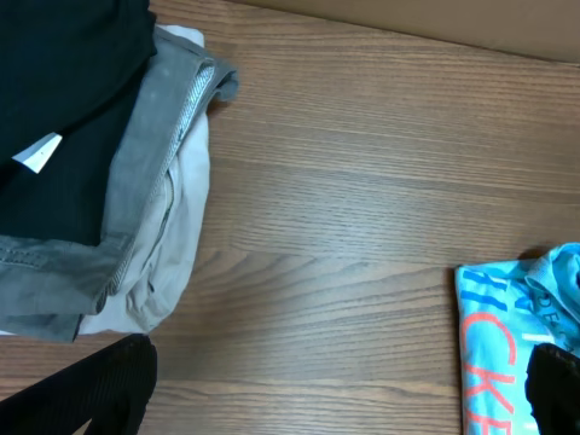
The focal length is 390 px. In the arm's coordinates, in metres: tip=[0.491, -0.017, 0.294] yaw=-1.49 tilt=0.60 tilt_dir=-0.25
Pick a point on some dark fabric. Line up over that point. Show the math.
Dark fabric: pixel (54, 54)
Going straight down, the gripper lands at: (276, 284)
Offset right in the image ≈ -0.143 m
Offset up in the image ≈ 0.144 m
Image right, in the arm's axes = (cos(yaw), sin(yaw)) = (cos(-1.49), sin(-1.49)) = (0.081, -0.997)
Image up, in the arm's axes = (-sin(yaw), cos(yaw)) = (0.997, 0.081)
Move = offset right × image right + offset up × image up = -0.143 × (0.081, -0.997) + 0.144 × (0.997, 0.081) = (0.132, 0.154) m
Goal = tip + move = (0.491, -0.017) + (0.132, 0.154) = (0.623, 0.137) m
Length of the move = √(0.132² + 0.154²) = 0.203 m
Lined up already (within 0.02 m)? 0.203 ≥ 0.02, so no
